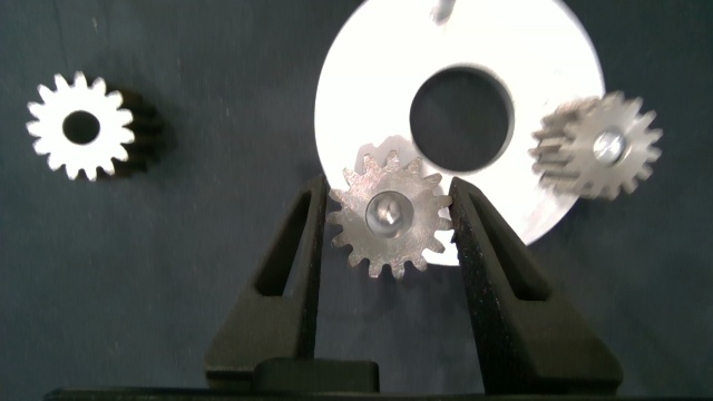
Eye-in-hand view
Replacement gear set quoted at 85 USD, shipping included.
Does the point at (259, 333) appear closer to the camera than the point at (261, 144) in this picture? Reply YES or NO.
YES
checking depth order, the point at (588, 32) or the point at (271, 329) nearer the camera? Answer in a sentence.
The nearer one is the point at (271, 329).
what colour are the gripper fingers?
The gripper fingers are black.
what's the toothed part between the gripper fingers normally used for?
Transmitting rotation between shafts
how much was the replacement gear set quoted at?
It was quoted at 85 USD.
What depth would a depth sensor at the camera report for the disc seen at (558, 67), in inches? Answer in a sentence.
It's about 6.6 inches away.
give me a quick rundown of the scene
Two gripper fingers are positioned around a small metal gear in the middle of the view. Behind it is a big round plate with a hole in its centre, with another gear over its right edge. A third gear sits off to the left on a dark surface.
